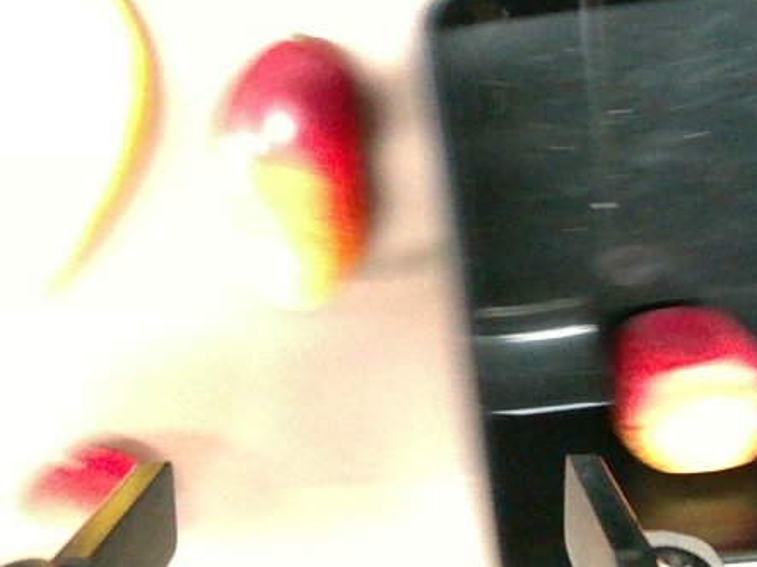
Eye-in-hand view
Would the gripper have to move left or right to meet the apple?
The answer is right.
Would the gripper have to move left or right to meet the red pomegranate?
The answer is left.
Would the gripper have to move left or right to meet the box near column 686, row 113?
The answer is right.
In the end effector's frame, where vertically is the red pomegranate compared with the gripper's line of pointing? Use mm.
Roughly 88 mm down.
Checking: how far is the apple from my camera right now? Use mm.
Close to 287 mm.
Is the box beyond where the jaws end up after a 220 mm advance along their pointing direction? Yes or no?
No
